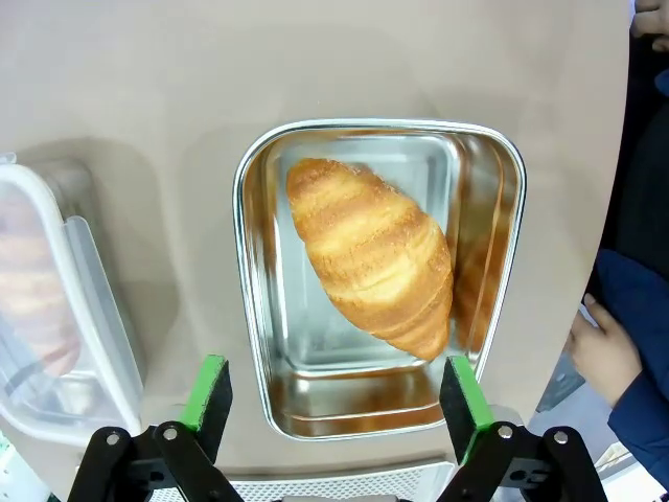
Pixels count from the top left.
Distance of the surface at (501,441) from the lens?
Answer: Roughly 0.08 meters
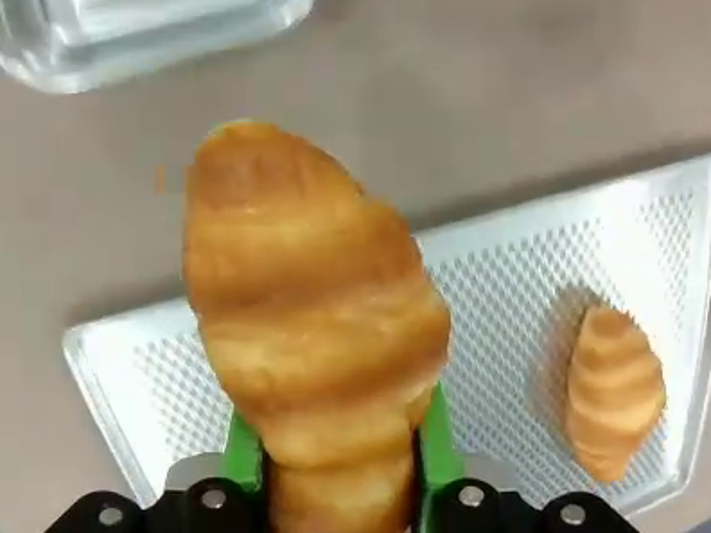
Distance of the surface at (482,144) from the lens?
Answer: Roughly 0.32 meters
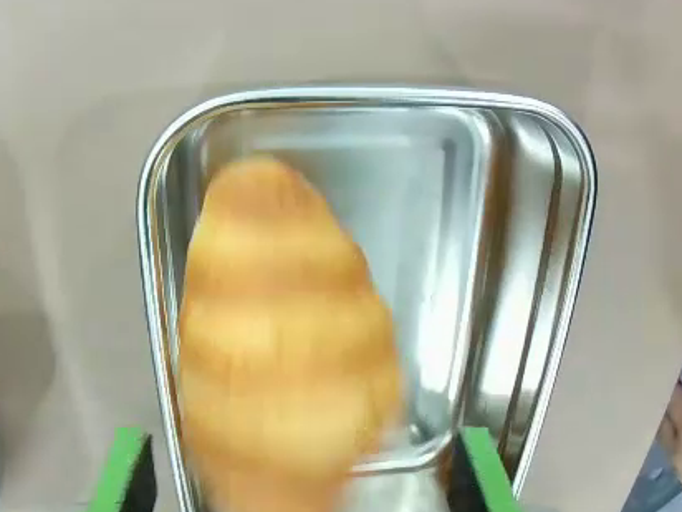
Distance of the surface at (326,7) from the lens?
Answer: Roughly 0.18 meters
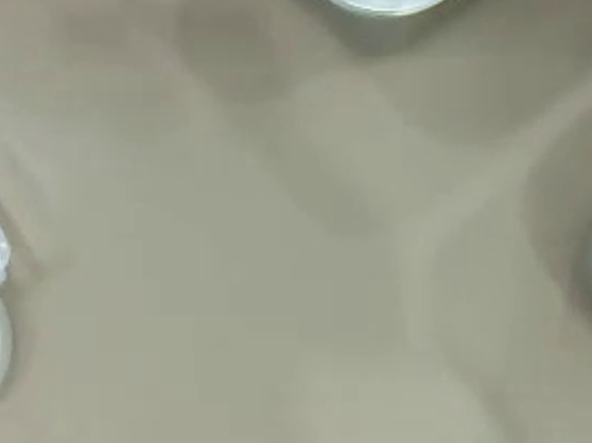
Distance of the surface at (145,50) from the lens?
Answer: Roughly 0.31 meters
